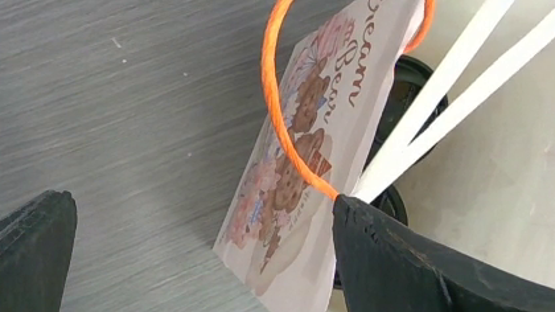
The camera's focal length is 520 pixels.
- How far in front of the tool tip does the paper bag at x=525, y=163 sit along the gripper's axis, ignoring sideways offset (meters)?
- Along where the gripper points, the separation between its tips and the paper bag at x=525, y=163 is 0.098 metres.
